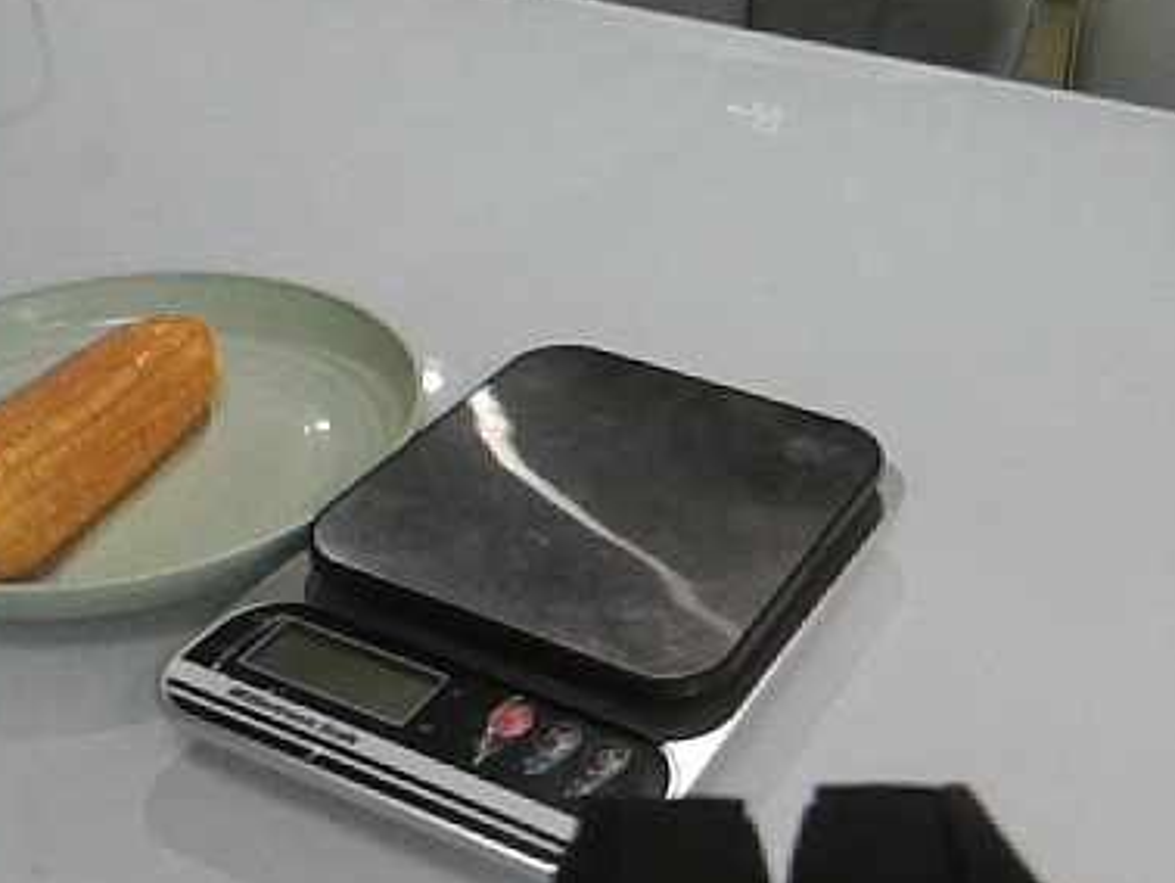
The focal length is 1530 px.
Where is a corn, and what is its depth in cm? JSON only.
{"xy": [1, 492], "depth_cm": 45.0}
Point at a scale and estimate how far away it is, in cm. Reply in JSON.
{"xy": [526, 626], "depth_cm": 41.2}
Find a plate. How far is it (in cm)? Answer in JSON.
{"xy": [321, 383], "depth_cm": 56.6}
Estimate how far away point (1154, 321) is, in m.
0.663
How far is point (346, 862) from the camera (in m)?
0.394
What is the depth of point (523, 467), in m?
0.473
